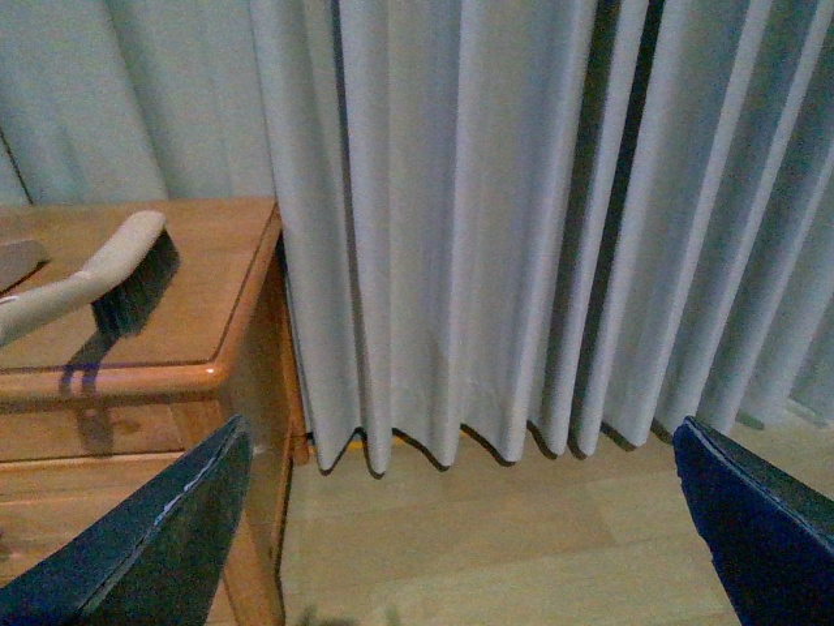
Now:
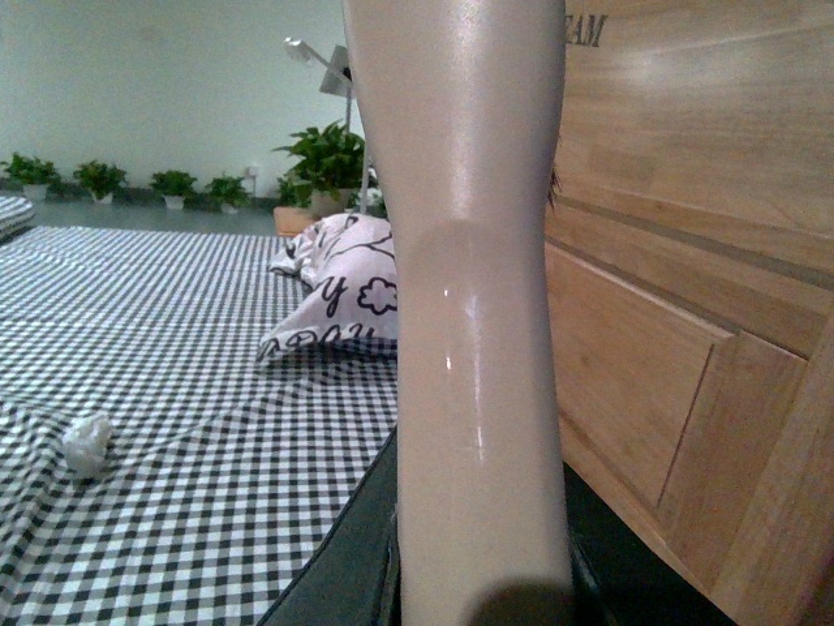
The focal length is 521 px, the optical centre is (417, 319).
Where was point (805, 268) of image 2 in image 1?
out of view
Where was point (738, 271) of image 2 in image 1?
out of view
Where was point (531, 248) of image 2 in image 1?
moved
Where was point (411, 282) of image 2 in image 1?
moved
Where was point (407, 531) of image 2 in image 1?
moved
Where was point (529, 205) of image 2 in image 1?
moved
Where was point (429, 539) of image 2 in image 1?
moved
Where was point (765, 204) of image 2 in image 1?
out of view
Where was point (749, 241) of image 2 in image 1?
out of view
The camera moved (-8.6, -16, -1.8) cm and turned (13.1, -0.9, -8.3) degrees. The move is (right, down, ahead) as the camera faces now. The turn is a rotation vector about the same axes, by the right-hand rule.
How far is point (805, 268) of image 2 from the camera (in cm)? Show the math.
Match in image 1: out of view, so can't triangulate
Estimated depth: about 38.3 cm
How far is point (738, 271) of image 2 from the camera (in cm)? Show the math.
Match in image 1: out of view, so can't triangulate
Estimated depth: about 44.2 cm
